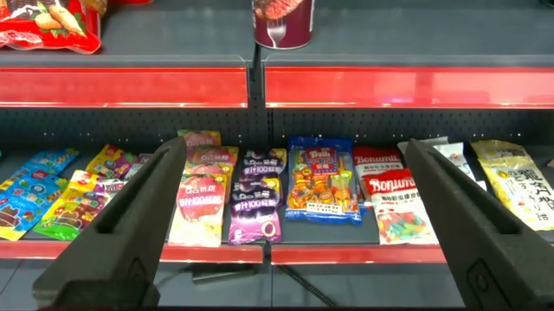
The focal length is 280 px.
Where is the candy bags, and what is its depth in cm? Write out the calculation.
Pixel: (320, 176)
Edges: (288, 178), (355, 181)
Size in pixels = √((355 - 288)² + (181 - 178)²) = 67 px
Physical size ≈ 15.4 cm
Depth = focal length × physical size / size in pixels = 280 × 15.4 / 67 = 64.4 cm
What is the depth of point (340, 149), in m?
0.714
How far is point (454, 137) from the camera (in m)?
0.759
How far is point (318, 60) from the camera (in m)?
0.273
